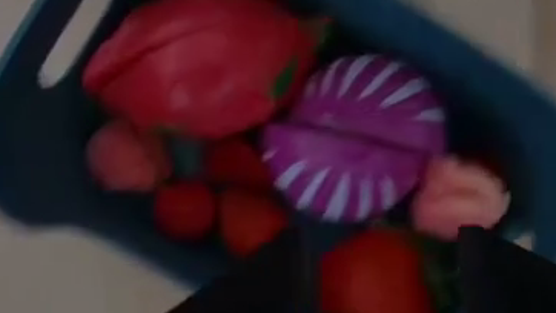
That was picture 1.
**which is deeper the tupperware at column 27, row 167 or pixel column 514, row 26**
Pixel column 514, row 26

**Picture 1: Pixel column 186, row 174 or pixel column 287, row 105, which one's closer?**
Pixel column 287, row 105

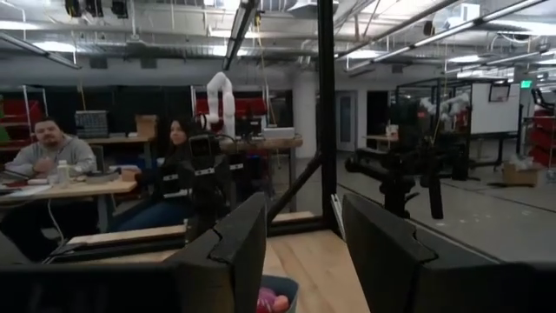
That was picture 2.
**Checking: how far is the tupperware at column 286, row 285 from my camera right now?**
Approximately 479 millimetres

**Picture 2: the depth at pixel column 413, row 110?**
Approximately 5020 millimetres

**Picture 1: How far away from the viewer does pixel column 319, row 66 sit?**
Approximately 160 millimetres

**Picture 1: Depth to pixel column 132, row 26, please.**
Approximately 156 millimetres

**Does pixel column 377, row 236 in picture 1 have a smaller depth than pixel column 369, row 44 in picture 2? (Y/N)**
Y

